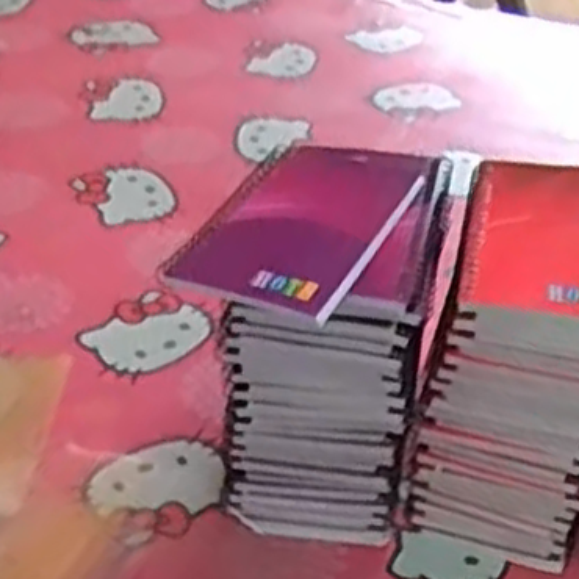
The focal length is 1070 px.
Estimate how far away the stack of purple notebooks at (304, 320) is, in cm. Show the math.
Endpoints: (304, 145), (307, 540)
Physical span ≈ 22.1 cm
Apparent span = √((307 − 304)² + (540 − 145)²) = 395 px
Depth = focal length × physical span ÷ apparent span = 1070 × 22.1 ÷ 395 = 59.9 cm
